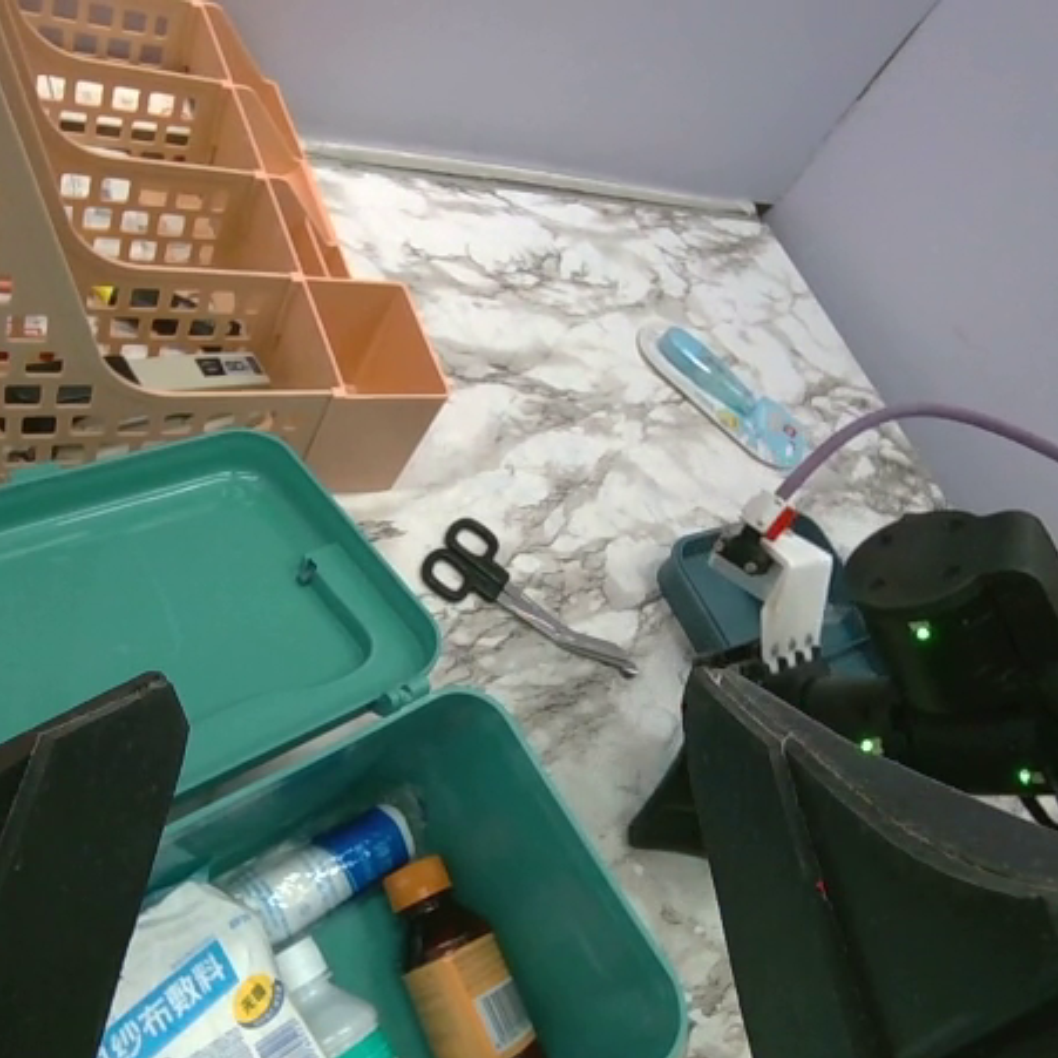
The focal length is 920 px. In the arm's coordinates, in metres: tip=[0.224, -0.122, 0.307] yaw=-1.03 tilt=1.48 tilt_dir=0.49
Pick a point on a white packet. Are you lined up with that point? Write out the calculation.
White packet: at (198, 1035)
Spot straight below the gripper: (187, 960)
Error right in the image ≈ 0.007 m
Error up in the image ≈ -0.024 m
Image right, in the arm's axes = (cos(yaw), sin(yaw)) = (cos(-1.03), sin(-1.03)) = (0.515, -0.857)
Image up, in the arm's axes = (-sin(yaw), cos(yaw)) = (0.857, 0.515)
Move = error right · image right + error up · image up = 0.007 · (0.515, -0.857) + (-0.024) · (0.857, 0.515) = (-0.017, -0.018) m
Target = tip + move = (0.224, -0.122) + (-0.017, -0.018) = (0.207, -0.140) m
Length of the move = √((-0.017)² + (-0.018)²) = 0.025 m
Lined up (within 0.02 m)? 0.025 ≥ 0.02, so no
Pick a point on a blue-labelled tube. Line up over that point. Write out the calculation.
Blue-labelled tube: at (315, 864)
Spot straight below the gripper: (187, 960)
Error right in the image ≈ 0.052 m
Error up in the image ≈ 0.050 m
Image right, in the arm's axes = (cos(yaw), sin(yaw)) = (cos(-1.03), sin(-1.03)) = (0.515, -0.857)
Image up, in the arm's axes = (-sin(yaw), cos(yaw)) = (0.857, 0.515)
Move = error right · image right + error up · image up = 0.052 · (0.515, -0.857) + 0.050 · (0.857, 0.515) = (0.070, -0.019) m
Target = tip + move = (0.224, -0.122) + (0.070, -0.019) = (0.294, -0.141) m
Length of the move = √(0.070² + (-0.019)²) = 0.073 m
Lined up before moving (within 0.02 m)? 0.073 ≥ 0.02, so no
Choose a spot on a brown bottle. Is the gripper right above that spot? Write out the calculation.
Brown bottle: at (463, 988)
Spot straight below the gripper: (187, 960)
Error right in the image ≈ 0.117 m
Error up in the image ≈ 0.002 m
Image right, in the arm's axes = (cos(yaw), sin(yaw)) = (cos(-1.03), sin(-1.03)) = (0.515, -0.857)
Image up, in the arm's axes = (-sin(yaw), cos(yaw)) = (0.857, 0.515)
Move = error right · image right + error up · image up = 0.117 · (0.515, -0.857) + 0.002 · (0.857, 0.515) = (0.062, -0.099) m
Target = tip + move = (0.224, -0.122) + (0.062, -0.099) = (0.286, -0.221) m
Length of the move = √(0.062² + (-0.099)²) = 0.117 m
Lined up (within 0.02 m)? 0.117 ≥ 0.02, so no
